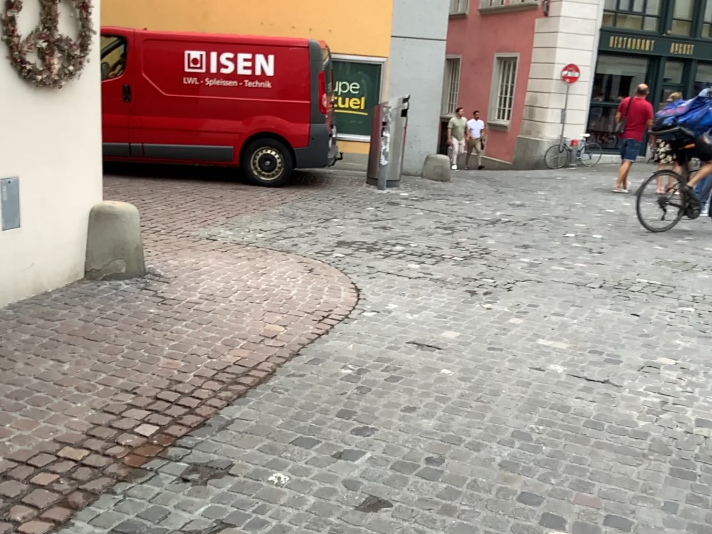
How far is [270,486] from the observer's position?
9.95ft

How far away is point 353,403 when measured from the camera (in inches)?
151

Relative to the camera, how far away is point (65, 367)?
4.03m

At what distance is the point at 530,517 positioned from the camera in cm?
286

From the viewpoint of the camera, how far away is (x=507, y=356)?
4544mm

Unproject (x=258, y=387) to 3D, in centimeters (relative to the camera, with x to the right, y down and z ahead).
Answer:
(-46, 58, 400)

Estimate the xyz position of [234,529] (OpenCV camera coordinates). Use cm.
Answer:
(-39, 86, 273)

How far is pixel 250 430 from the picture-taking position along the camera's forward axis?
3.51m

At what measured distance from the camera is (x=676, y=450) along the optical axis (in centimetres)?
343

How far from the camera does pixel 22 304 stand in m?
4.92

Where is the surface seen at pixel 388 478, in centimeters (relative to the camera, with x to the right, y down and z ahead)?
(12, 79, 311)

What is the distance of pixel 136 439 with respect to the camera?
3.35 m
